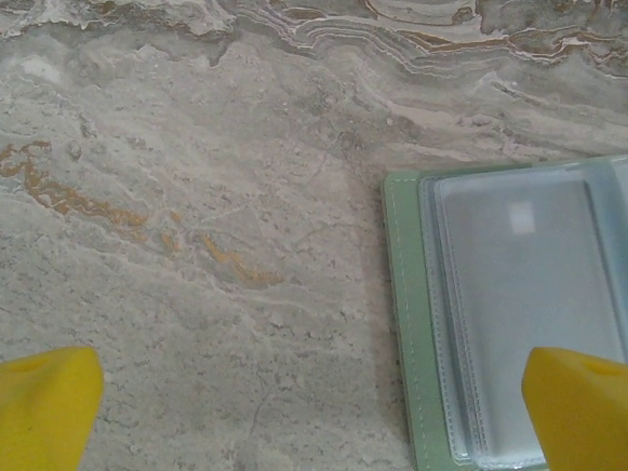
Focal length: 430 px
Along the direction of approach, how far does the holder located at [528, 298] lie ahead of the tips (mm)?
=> 47 millimeters
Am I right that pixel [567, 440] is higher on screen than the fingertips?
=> no
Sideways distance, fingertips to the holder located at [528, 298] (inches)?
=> right 2.9 inches
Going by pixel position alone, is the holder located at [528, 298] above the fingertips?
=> yes
